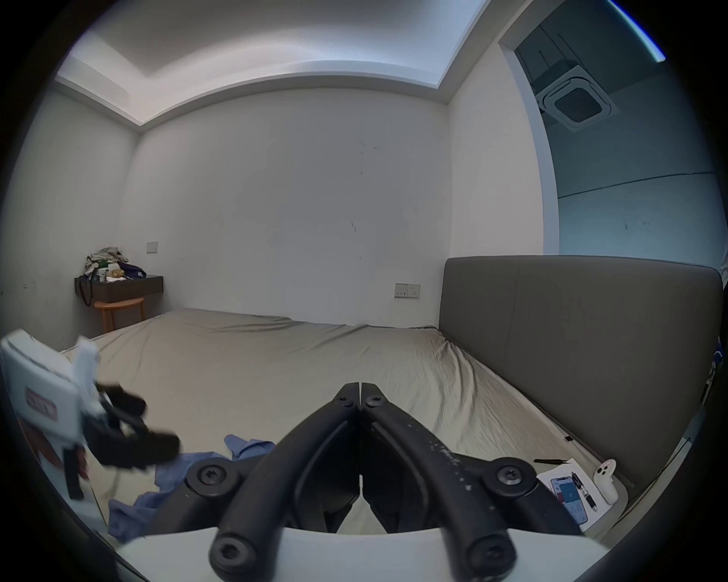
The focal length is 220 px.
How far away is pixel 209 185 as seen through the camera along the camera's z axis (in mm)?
1253

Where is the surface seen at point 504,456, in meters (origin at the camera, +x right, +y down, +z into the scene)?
(0.339, 0.396, 0.343)

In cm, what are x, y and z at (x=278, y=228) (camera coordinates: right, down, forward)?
(-58.3, -43.1, 134.2)

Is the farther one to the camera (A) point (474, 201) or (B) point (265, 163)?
(B) point (265, 163)

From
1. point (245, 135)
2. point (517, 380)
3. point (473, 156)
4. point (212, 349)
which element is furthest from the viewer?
point (245, 135)

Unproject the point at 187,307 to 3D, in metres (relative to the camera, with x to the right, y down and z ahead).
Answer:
(-1.428, 0.129, 1.350)

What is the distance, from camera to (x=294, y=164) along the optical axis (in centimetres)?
129.2

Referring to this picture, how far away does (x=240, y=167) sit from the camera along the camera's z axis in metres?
1.26

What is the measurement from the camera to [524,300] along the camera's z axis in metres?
0.64

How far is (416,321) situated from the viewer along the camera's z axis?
1.47 metres

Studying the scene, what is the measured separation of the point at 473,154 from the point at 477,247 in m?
0.61

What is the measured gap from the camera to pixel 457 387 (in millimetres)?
694

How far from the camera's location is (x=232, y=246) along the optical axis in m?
1.33

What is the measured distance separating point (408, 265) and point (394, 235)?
0.717 ft

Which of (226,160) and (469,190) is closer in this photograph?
(469,190)

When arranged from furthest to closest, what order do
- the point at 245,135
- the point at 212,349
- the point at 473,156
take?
the point at 245,135
the point at 473,156
the point at 212,349

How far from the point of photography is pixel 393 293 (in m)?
1.44

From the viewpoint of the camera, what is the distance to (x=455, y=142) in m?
1.26

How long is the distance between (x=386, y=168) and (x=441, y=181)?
1.331 feet

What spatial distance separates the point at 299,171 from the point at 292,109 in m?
0.60

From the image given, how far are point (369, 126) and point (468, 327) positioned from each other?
151.7 cm

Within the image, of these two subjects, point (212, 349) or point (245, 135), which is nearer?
point (212, 349)

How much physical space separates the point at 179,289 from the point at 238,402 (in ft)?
4.74
